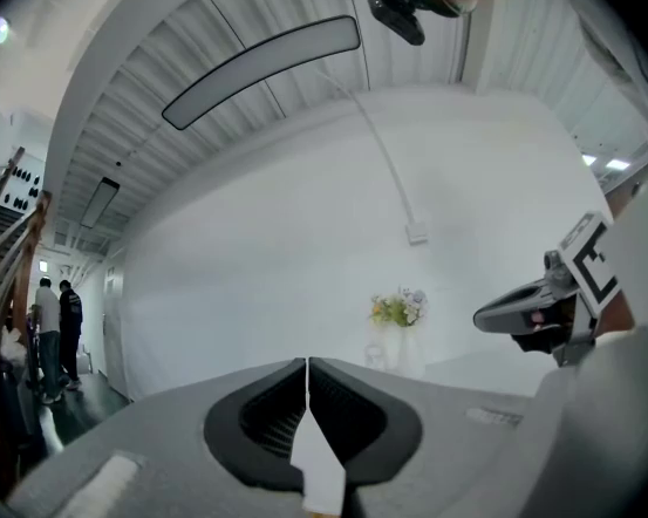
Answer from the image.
distance camera to the spot at pixel (x=212, y=203) ... 1.250 m
the spot at pixel (x=333, y=292) camera depth ... 0.836 m
range to the spot at pixel (x=390, y=224) ... 0.851 m
the spot at pixel (x=343, y=314) depth ... 0.796 m
